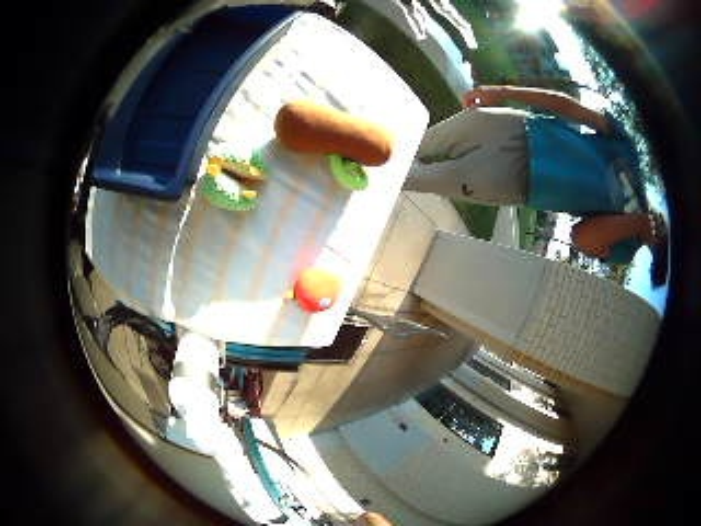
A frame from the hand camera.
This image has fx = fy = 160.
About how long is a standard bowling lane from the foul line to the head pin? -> It is about 18.3 metres, or 60 feet, long.
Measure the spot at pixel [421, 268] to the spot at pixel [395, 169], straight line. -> About 1.588 metres.
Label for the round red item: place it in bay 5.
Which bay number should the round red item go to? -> It should go to bay 5.
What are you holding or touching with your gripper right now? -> Nothing that I can see.
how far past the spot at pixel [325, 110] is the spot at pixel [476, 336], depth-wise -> About 1.013 metres.
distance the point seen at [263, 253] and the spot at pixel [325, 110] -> About 0.240 metres.
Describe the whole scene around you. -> A table with a light striped cloth holds a blue bin, a long brown rounded object, some green and yellow pieces and a round red-orange item. A person in a teal top and light trousers stands beside it. The setting is sunny and outdoors, with paving, a low pale wall and greenery around.
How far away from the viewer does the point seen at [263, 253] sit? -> About 0.251 metres.
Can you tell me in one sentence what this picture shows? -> It is a fisheye view of an outdoor table with a pale striped cloth, a blue bin and some food-like items on it, with a person standing nearby.
